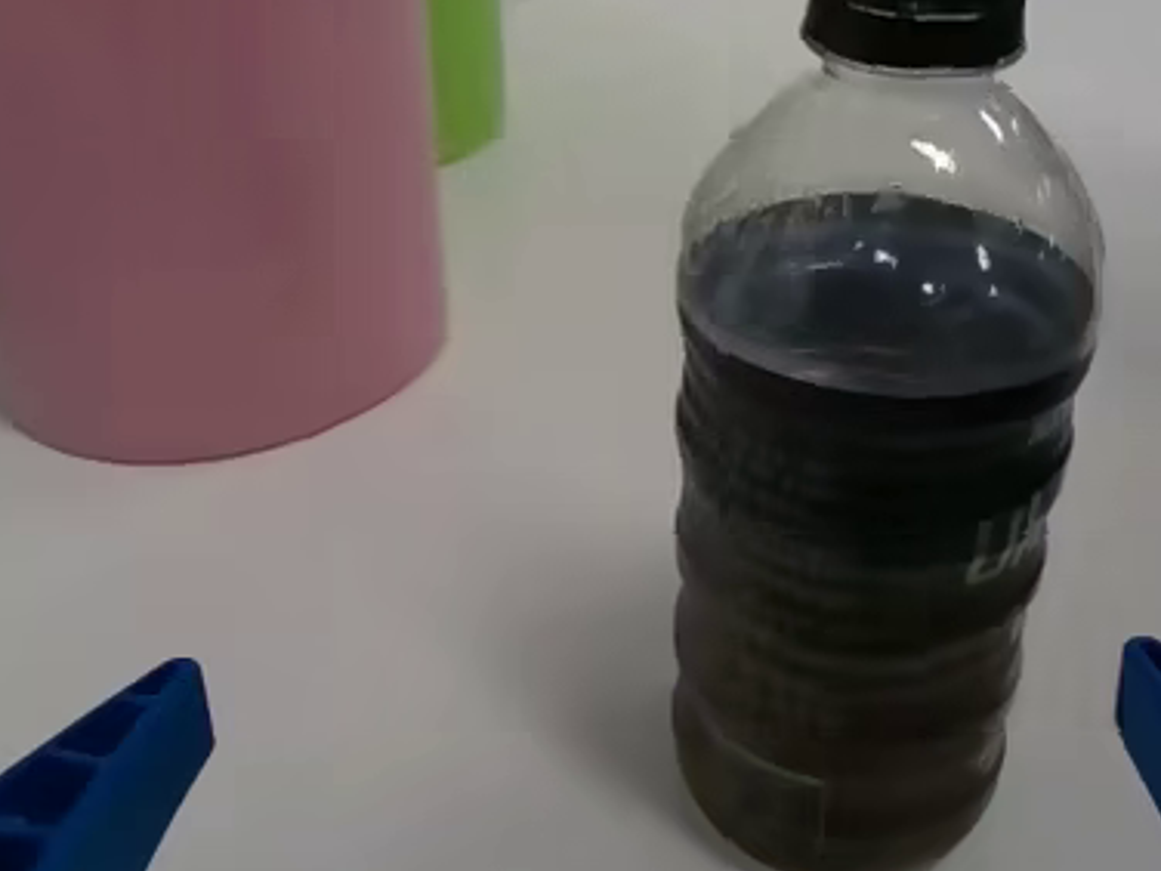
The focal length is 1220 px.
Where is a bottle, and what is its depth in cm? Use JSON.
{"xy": [887, 325], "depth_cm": 17.2}
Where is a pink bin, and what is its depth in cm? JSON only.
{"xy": [183, 72], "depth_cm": 30.0}
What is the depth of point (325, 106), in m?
0.329
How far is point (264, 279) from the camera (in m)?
0.338
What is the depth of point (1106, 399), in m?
0.381
